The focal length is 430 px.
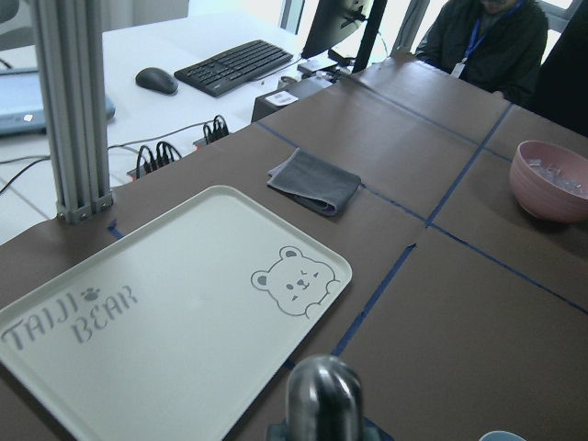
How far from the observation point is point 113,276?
1.734 feet

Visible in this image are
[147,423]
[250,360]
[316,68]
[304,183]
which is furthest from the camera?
[316,68]

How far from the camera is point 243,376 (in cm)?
46.6

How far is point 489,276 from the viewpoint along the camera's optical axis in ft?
2.265

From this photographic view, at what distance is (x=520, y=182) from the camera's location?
82.3 centimetres

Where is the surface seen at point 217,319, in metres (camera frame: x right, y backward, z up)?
(-0.093, -0.515, -0.116)

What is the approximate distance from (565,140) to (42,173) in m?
1.307

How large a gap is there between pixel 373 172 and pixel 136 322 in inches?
21.24

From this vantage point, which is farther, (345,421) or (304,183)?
(304,183)

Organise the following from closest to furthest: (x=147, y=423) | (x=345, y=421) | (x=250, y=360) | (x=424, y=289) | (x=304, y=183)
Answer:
(x=345, y=421), (x=147, y=423), (x=250, y=360), (x=424, y=289), (x=304, y=183)

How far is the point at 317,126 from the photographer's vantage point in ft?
3.080

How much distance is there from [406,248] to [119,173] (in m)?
0.551

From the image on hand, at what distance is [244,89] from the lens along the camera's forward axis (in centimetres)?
121.1

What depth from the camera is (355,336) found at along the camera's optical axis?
0.542 m

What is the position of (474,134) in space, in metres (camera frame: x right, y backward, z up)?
(0.460, -1.092, 0.226)

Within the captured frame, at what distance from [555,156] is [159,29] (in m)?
1.202

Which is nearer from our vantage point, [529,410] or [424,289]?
[529,410]

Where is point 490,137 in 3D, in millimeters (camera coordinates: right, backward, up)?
(506, -1105, 222)

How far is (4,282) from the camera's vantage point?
1.604 ft

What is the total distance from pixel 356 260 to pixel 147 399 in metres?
0.348

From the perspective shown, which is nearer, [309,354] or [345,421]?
[345,421]

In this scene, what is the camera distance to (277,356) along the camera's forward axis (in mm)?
493
